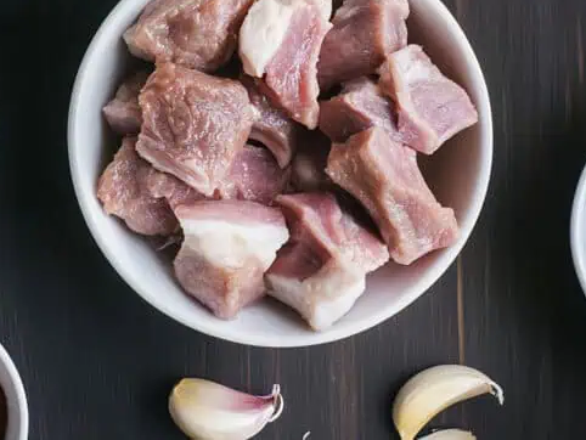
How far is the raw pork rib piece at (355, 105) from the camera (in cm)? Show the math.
Edges: (319, 114), (396, 114)
Real size ≈ 2.6 cm
Size in the image = 396 - 319 = 77 px
Focal length ≈ 1740 px
Depth = focal length · real size / size in the image = 1740 · 2.6 / 77 = 58.8 cm
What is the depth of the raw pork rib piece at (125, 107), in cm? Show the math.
Edges: (137, 72), (126, 135)
Real size ≈ 2.2 cm
Size in the image = √((137 - 126)² + (135 - 72)²) = 64 px
Depth = focal length · real size / size in the image = 1740 · 2.2 / 64 = 59.8 cm
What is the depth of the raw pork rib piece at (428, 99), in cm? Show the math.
Edges: (391, 53), (451, 138)
Real size ≈ 3.5 cm
Size in the image = √((451 - 391)² + (138 - 53)²) = 104 px
Depth = focal length · real size / size in the image = 1740 · 3.5 / 104 = 58.6 cm
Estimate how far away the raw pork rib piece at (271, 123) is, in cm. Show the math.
Edges: (240, 78), (284, 168)
Real size ≈ 3.5 cm
Size in the image = √((284 - 240)² + (168 - 78)²) = 100 px
Depth = focal length · real size / size in the image = 1740 · 3.5 / 100 = 60.9 cm
